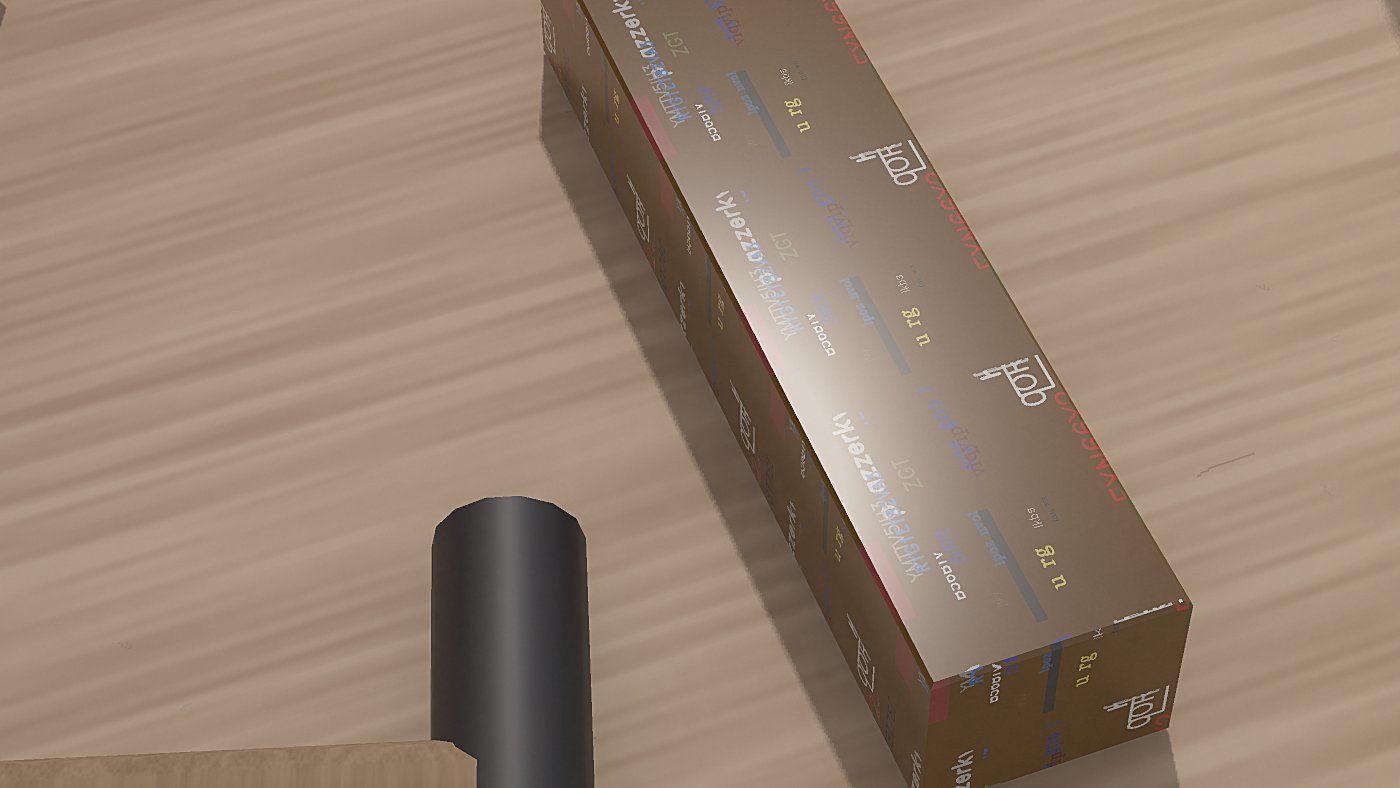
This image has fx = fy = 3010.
### I need the actual distance from the surface at (688,90) to the surface at (696,215), not the on-screen one.
(a) 2 centimeters
(b) 3 centimeters
b

### Checking: how far is the surface at (51,616) from my camera right now?
(a) 33 centimeters
(b) 53 centimeters
b

### How far does the camera sit from the surface at (696,215)?
(a) 78 centimeters
(b) 38 centimeters
(c) 54 centimeters
c

### Give me the range from the camera to the surface at (954,215).
(a) 54 centimeters
(b) 119 centimeters
a

### Under 90 centimeters from the camera, the surface at (951,545)?
(a) Yes
(b) No
a

### For this image, determine the depth of the surface at (914,406).
(a) 83 centimeters
(b) 51 centimeters
b

